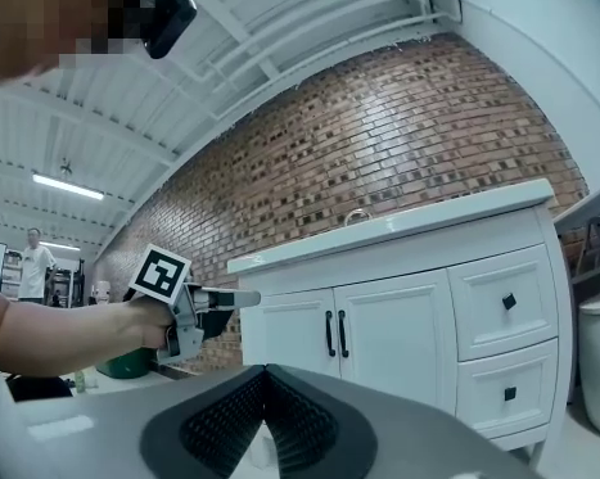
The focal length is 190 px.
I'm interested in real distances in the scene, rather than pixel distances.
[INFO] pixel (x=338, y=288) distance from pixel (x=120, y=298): 3.96m
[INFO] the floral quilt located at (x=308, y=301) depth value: floral quilt not visible
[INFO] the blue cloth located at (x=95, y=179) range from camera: not in frame
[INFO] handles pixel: (x=342, y=333)
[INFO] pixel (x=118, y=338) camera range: 0.15m
